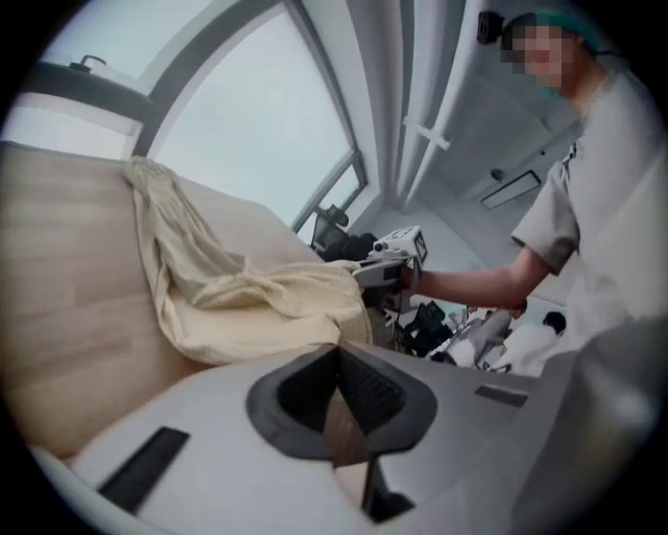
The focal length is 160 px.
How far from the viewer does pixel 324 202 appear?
6.684ft

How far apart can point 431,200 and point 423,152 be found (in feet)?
6.325

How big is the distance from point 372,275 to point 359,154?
1978mm

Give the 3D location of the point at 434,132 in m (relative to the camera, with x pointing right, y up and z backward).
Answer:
(0.745, 0.993, -0.838)

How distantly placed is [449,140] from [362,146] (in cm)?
93.2

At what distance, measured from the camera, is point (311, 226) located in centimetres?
220.6

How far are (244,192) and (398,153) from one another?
1.652 m

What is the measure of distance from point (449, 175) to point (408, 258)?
11.017 feet

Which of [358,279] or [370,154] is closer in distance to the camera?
[358,279]

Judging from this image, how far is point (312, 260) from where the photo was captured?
747 millimetres

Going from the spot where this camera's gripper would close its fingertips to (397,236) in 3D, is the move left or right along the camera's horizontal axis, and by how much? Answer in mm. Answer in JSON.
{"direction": "right", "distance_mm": 110}

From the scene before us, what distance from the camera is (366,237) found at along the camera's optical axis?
1.867 metres

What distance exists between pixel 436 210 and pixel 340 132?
8.495 ft

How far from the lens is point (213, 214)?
41.7 cm

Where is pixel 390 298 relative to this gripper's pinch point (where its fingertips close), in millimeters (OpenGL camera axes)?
(93, -5, -158)

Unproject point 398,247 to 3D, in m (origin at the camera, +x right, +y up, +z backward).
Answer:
(0.115, 0.033, -0.270)

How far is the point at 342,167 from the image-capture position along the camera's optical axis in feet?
5.519

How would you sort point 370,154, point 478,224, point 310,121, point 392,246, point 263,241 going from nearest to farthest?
point 392,246, point 263,241, point 310,121, point 370,154, point 478,224

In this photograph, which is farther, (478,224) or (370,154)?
(478,224)

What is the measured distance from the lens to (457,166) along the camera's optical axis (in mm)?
1986

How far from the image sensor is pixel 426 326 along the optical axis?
6.994 ft

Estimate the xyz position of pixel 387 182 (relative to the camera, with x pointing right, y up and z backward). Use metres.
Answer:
(0.887, 1.386, -2.363)

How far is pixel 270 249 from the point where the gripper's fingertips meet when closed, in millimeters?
499

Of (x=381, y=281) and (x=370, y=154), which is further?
(x=370, y=154)

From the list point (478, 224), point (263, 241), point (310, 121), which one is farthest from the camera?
point (478, 224)

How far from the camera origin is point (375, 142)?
124.6 centimetres
